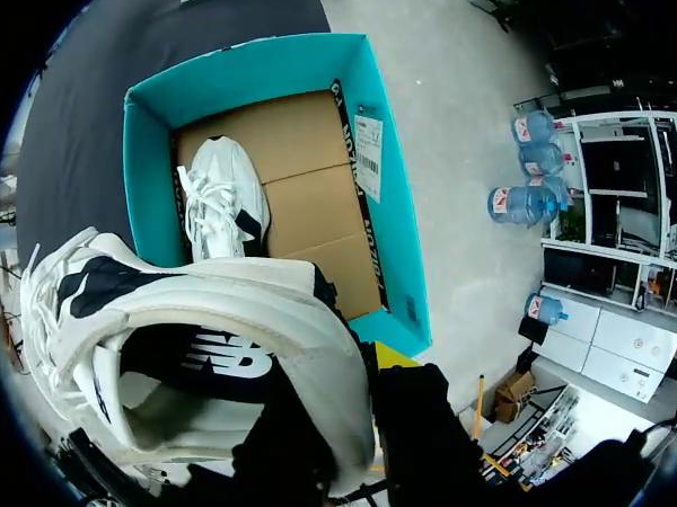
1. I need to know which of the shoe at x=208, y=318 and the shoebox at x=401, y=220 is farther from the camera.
The shoebox, by depth.
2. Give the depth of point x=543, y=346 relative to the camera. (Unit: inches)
That's 69.9 in.
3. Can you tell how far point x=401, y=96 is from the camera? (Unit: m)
1.147 m, roughly.
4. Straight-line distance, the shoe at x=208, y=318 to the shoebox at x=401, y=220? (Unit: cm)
Somewhere around 23.5 cm.
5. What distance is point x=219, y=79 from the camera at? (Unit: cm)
Around 20.3 cm.
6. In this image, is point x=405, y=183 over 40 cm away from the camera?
No
